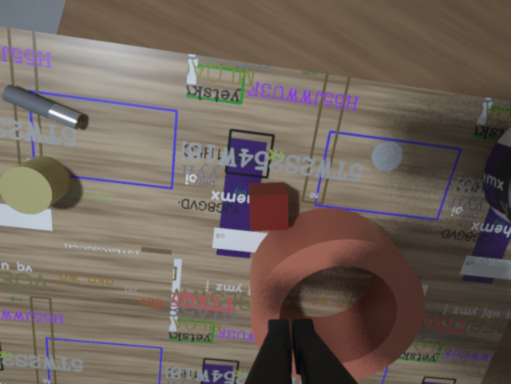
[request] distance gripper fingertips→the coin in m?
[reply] ~0.161 meters
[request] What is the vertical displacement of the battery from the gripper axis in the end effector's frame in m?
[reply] up: 0.060 meters
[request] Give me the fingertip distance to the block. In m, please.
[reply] ~0.114 meters
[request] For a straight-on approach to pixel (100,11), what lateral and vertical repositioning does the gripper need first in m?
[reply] left: 0.102 meters; up: 0.114 meters
